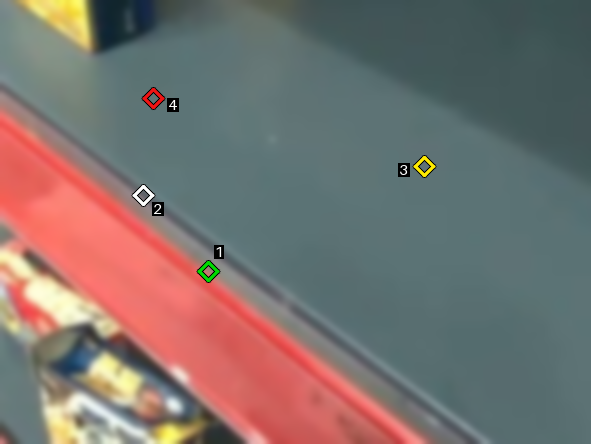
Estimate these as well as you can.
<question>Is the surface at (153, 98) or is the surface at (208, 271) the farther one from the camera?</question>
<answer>The surface at (153, 98)</answer>
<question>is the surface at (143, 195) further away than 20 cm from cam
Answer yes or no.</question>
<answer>Yes</answer>
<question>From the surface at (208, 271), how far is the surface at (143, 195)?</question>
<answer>Approximately 4.7 cm</answer>
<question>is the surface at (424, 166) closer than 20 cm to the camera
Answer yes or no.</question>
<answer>No</answer>
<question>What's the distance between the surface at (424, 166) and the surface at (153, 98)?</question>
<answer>Approximately 11.9 cm</answer>
